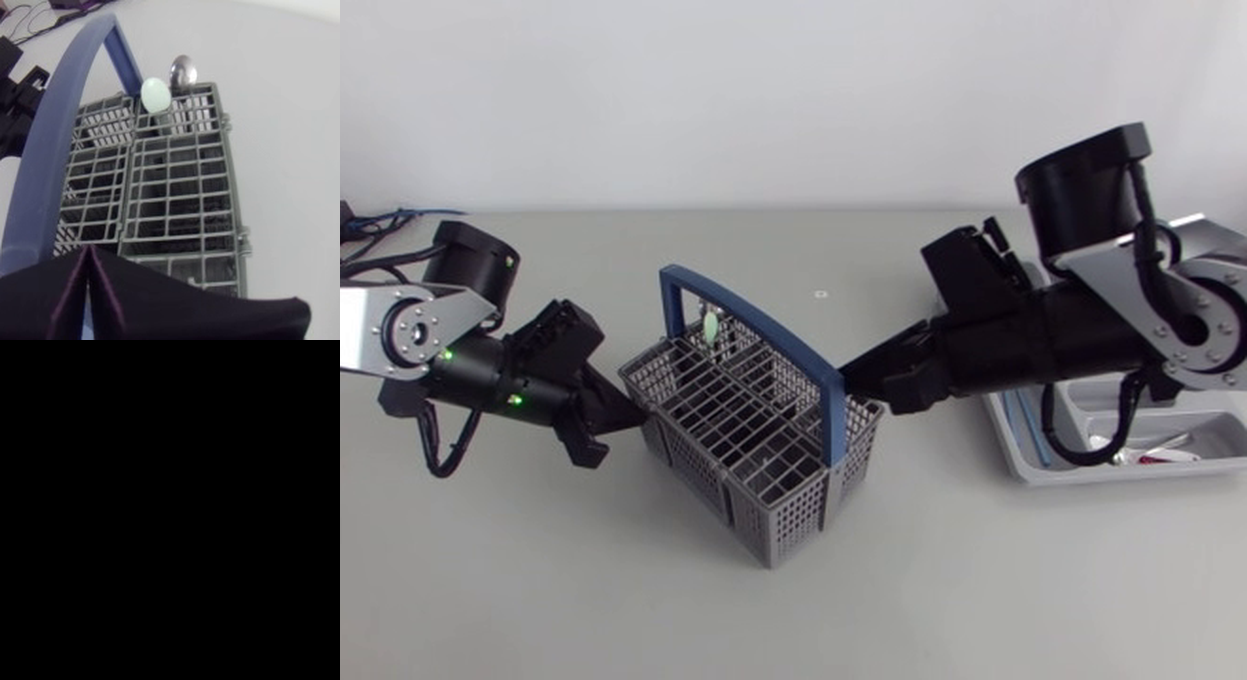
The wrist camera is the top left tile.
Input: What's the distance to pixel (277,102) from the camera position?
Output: 42.0cm
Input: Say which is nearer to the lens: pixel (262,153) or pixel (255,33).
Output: Pixel (262,153)
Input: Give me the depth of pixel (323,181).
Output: 32.4cm
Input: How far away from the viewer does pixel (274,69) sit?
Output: 47.1cm
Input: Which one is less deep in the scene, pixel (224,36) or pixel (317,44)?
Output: Pixel (317,44)
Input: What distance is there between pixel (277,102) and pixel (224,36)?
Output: 22.8cm
